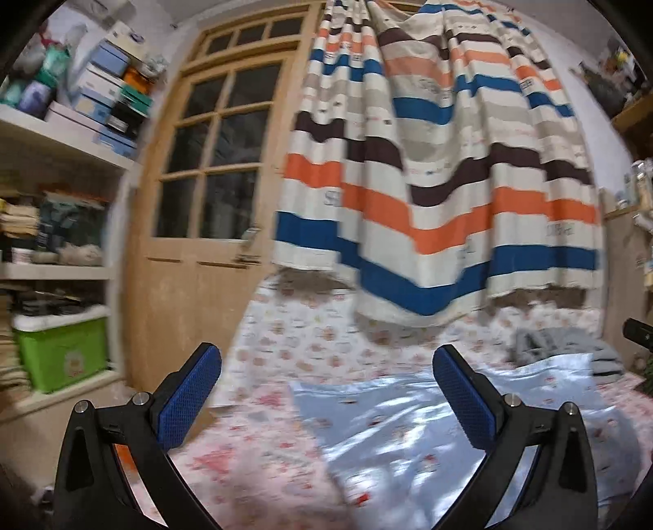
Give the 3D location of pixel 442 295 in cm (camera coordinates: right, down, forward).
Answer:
(24.4, 4.8, 47.9)

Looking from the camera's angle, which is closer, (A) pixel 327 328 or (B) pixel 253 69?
(A) pixel 327 328

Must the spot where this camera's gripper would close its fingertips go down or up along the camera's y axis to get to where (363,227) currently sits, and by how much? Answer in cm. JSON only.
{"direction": "up", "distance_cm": 13.1}

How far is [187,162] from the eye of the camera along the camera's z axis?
0.898 m

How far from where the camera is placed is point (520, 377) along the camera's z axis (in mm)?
356

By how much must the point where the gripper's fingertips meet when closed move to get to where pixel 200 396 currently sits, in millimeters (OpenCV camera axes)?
(-50, 16, -47)

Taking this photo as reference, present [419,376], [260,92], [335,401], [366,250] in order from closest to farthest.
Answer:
[335,401] → [419,376] → [366,250] → [260,92]

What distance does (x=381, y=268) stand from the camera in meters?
0.499

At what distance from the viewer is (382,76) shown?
1.677 feet

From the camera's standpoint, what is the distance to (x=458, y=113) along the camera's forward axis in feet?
1.605

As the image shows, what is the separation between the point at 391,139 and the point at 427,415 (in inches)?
21.03

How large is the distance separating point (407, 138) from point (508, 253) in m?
0.396

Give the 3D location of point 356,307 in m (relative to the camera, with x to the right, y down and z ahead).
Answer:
(0.068, 0.078, 0.543)

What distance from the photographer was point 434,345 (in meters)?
0.555

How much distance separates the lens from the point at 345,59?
54.5cm

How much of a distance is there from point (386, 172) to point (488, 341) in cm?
48.7

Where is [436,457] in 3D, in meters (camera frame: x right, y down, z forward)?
(0.121, 0.202, 0.197)

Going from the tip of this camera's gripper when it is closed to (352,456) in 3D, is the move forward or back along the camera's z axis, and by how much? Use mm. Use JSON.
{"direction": "forward", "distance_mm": 71}

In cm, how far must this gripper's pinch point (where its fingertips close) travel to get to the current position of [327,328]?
47.6

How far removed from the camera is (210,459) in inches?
7.23

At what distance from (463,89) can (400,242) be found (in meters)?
0.496

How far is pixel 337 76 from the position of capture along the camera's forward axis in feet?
1.783

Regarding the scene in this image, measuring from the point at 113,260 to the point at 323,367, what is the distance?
3.021 ft

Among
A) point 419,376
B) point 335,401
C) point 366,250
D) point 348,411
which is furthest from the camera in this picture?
point 366,250

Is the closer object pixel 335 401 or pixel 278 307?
pixel 335 401

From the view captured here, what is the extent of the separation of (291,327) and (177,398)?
55.1 centimetres

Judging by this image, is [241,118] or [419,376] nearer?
[419,376]
